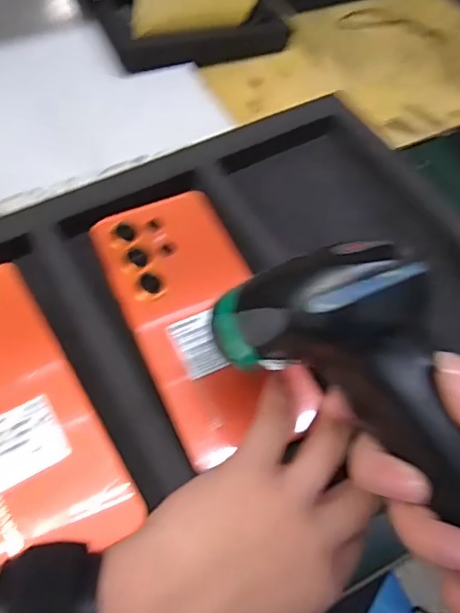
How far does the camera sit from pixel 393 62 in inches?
25.85

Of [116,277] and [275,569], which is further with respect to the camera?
[116,277]

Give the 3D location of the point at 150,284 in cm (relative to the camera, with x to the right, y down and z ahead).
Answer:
(-4.9, -1.4, 30.0)

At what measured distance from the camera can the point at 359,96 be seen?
0.628m

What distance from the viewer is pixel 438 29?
0.725 meters

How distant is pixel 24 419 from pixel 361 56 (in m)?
0.616

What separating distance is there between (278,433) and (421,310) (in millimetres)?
85

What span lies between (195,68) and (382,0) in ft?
1.012

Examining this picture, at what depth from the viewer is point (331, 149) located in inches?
14.94

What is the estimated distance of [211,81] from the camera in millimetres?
602

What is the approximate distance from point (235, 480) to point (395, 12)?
2.389 feet

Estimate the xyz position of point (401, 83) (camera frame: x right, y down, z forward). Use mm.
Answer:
(201, -270, 641)

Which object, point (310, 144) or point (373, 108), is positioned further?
point (373, 108)

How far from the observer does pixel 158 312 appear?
29.6cm

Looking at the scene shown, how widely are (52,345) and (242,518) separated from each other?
0.139 metres

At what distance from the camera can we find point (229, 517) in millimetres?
200

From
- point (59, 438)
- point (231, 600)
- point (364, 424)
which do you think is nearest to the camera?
point (231, 600)

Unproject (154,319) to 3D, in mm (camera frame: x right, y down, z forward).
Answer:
(-45, 8, 293)

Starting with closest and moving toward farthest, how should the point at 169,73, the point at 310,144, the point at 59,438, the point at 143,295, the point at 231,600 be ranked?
the point at 231,600 < the point at 59,438 < the point at 143,295 < the point at 310,144 < the point at 169,73

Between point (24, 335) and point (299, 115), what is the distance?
0.790 ft

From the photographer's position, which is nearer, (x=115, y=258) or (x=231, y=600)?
(x=231, y=600)

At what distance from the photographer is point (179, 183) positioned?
0.334 metres

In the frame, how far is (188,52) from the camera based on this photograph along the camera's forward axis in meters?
0.592
